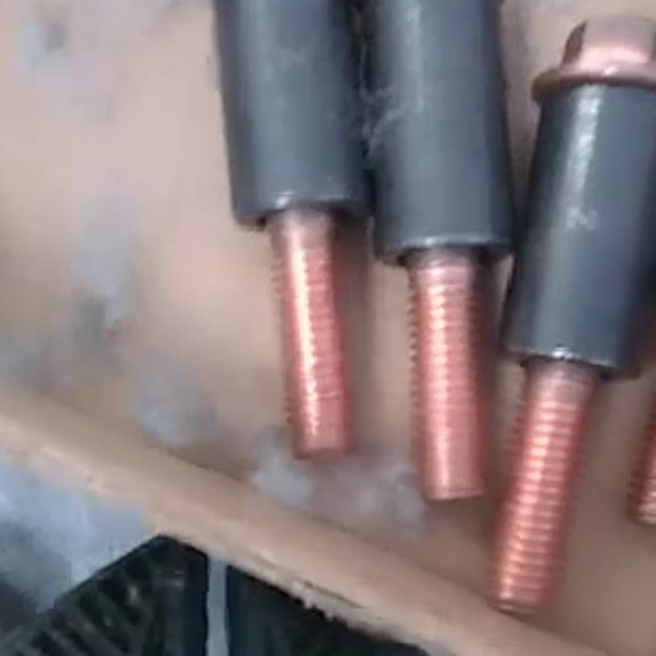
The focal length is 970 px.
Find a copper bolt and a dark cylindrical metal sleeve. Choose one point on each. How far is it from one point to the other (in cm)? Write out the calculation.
Copper bolt: at (559, 389), depth ≈ 12.5 cm
Dark cylindrical metal sleeve: at (588, 277), depth ≈ 12.0 cm
Offset in the image plane ≈ 1.4 cm
Depth offset = 12.5 - 12.0 = 0.5 cm
Total distance = √(offset in the image plane² + depth offset²) = √(1.4² + 0.5²) = 1.5 cm
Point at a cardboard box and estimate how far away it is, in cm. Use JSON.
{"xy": [7, 154], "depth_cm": 14.0}
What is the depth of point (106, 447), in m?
0.121
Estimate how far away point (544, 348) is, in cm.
11.9
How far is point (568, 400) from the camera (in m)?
0.125
